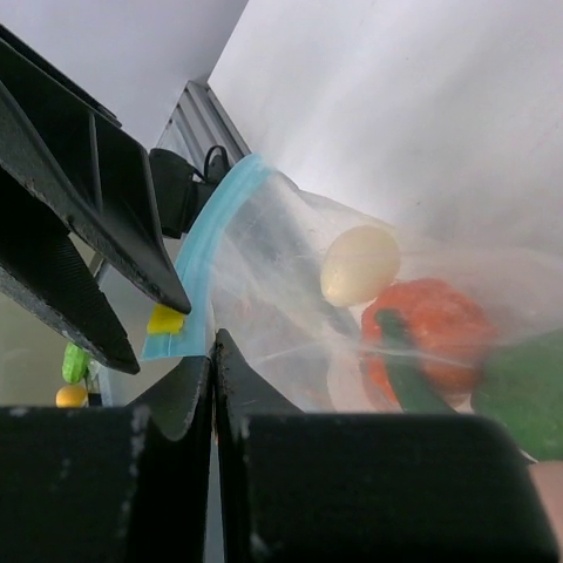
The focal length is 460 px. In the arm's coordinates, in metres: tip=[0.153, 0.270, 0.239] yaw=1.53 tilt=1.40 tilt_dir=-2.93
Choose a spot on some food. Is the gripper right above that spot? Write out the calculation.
Food: at (452, 333)
Spot straight below the gripper: (533, 390)
Error right in the image: about -0.039 m
Error up in the image: about 0.042 m
Image right, in the arm's axes = (cos(yaw), sin(yaw)) = (cos(1.53), sin(1.53)) = (0.041, 0.999)
Image up, in the arm's axes = (-sin(yaw), cos(yaw)) = (-0.999, 0.041)
Move = error right * image right + error up * image up = -0.039 * (0.041, 0.999) + 0.042 * (-0.999, 0.041) = (-0.044, -0.037) m
New position = tip + move = (0.153, 0.270) + (-0.044, -0.037) = (0.109, 0.233) m
Distance to move = sqrt((-0.044)^2 + (-0.037)^2) = 0.057 m
Lined up (within 0.02 m)? 0.057 >= 0.02, so no
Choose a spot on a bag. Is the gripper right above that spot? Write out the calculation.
Bag: at (381, 293)
Spot straight below the gripper: (533, 390)
Error right in the image: about -0.079 m
Error up in the image: about 0.082 m
Image right, in the arm's axes = (cos(yaw), sin(yaw)) = (cos(1.53), sin(1.53)) = (0.041, 0.999)
Image up, in the arm's axes = (-sin(yaw), cos(yaw)) = (-0.999, 0.041)
Move = error right * image right + error up * image up = -0.079 * (0.041, 0.999) + 0.082 * (-0.999, 0.041) = (-0.085, -0.076) m
New position = tip + move = (0.153, 0.270) + (-0.085, -0.076) = (0.068, 0.194) m
Distance to move = sqrt((-0.085)^2 + (-0.076)^2) = 0.114 m
Lined up (within 0.02 m)? 0.114 >= 0.02, so no
